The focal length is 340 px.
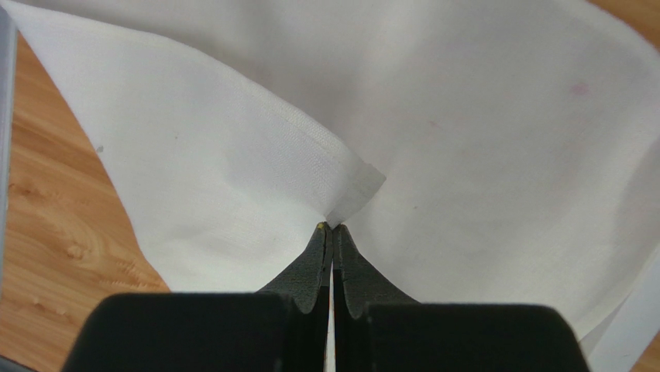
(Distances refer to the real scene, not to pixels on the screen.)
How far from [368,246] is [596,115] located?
16.9 cm

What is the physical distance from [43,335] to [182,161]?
260 mm

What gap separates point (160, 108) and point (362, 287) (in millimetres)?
219

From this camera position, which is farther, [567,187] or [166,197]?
[166,197]

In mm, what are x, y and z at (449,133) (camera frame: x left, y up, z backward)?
(-75, 37, -219)

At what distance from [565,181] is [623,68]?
0.072m

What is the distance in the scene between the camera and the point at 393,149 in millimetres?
227

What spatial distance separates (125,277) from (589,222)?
371 mm

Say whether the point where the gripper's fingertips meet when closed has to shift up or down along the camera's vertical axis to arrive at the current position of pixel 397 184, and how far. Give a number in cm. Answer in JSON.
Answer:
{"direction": "up", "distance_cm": 2.2}

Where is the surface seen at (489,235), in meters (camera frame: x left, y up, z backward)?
(-0.110, -0.033, -0.237)

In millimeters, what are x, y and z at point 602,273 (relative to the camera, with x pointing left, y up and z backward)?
(-189, -59, -234)

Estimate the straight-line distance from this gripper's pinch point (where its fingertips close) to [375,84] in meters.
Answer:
0.112

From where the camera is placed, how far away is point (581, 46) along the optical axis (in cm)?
19.4

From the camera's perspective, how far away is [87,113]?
9.68 inches

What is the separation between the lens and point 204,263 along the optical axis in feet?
0.884

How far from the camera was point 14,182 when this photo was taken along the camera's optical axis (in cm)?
28.0

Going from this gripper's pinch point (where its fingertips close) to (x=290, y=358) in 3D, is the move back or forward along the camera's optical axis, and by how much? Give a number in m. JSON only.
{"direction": "back", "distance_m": 0.112}

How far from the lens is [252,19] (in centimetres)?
21.3

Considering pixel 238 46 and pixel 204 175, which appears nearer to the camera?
pixel 238 46

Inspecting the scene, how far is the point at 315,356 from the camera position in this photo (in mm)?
56

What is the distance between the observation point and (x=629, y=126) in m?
0.203

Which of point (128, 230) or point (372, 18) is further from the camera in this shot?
point (128, 230)

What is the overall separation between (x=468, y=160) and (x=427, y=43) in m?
0.079

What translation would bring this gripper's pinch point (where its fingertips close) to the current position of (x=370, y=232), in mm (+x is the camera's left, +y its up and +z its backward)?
(-27, -14, -98)

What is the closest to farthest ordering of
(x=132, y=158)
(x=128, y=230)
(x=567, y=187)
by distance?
1. (x=567, y=187)
2. (x=132, y=158)
3. (x=128, y=230)

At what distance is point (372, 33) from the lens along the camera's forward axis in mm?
207

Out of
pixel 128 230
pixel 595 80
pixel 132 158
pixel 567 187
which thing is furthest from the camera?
pixel 128 230
